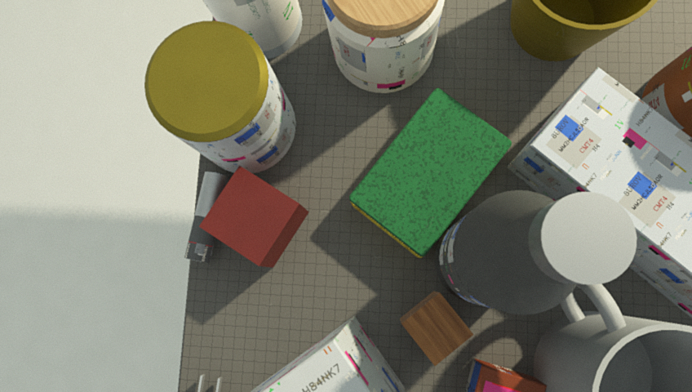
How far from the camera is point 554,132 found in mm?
350

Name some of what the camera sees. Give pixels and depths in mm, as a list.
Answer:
- mug (593, 345): 311 mm
- can (220, 96): 327 mm

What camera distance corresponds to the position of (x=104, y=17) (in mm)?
1418

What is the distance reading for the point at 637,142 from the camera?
1.133 ft

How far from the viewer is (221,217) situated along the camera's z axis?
0.379m

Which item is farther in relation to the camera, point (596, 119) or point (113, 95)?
point (113, 95)

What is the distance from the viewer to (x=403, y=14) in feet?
1.069

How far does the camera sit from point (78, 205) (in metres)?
1.352

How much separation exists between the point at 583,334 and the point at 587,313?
5.4cm

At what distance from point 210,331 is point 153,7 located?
3.953 ft

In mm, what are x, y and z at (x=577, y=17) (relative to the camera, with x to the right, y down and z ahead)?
(174, -134, 428)

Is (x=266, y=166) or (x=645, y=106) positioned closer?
(x=645, y=106)

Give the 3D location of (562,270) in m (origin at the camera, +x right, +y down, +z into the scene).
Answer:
(0.069, 0.024, 0.183)

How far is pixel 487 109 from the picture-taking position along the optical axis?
1.402 ft

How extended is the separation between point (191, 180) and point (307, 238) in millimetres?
982

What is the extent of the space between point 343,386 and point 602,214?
0.129 m

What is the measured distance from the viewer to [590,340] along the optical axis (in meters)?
0.320

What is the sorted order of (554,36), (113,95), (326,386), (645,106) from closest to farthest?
(326,386), (645,106), (554,36), (113,95)
